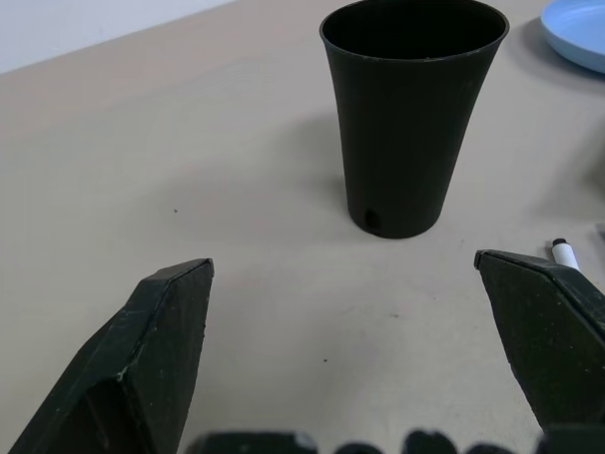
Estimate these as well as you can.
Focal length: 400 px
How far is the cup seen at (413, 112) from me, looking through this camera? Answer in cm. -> It's roughly 16.7cm from the lens.
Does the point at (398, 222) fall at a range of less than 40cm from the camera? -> yep
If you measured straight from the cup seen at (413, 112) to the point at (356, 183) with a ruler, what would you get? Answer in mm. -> Roughly 55mm in a straight line.
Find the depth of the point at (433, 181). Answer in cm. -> Roughly 19.9cm from the viewpoint.
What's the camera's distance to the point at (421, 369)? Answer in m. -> Depth: 0.168m.
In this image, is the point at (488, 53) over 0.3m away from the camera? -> nope
